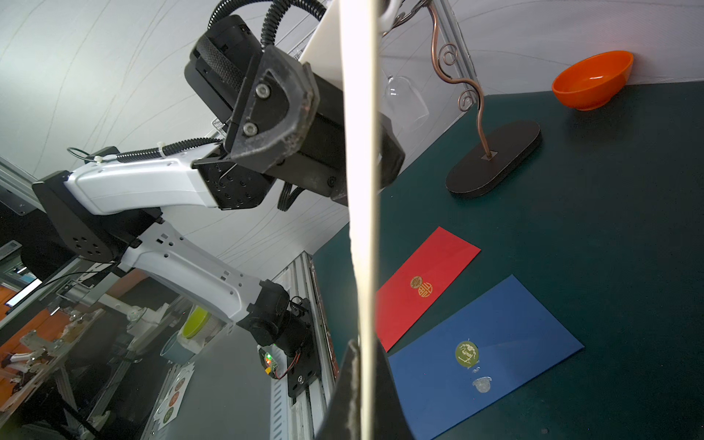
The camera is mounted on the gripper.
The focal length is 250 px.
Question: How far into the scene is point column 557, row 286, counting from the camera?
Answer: about 313 mm

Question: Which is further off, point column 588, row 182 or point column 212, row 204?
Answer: point column 588, row 182

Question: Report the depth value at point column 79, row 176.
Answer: about 295 mm

